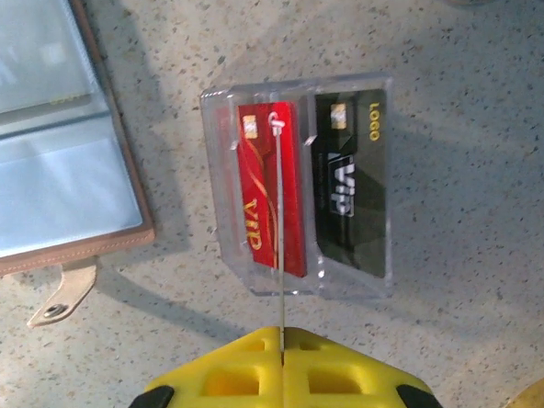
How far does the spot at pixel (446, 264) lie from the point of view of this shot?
Roughly 9.4 inches.
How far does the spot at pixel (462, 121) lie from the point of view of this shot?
Roughly 8.5 inches.
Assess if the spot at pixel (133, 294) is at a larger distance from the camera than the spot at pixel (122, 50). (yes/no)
Yes.
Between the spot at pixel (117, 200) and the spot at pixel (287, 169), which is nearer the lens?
The spot at pixel (287, 169).
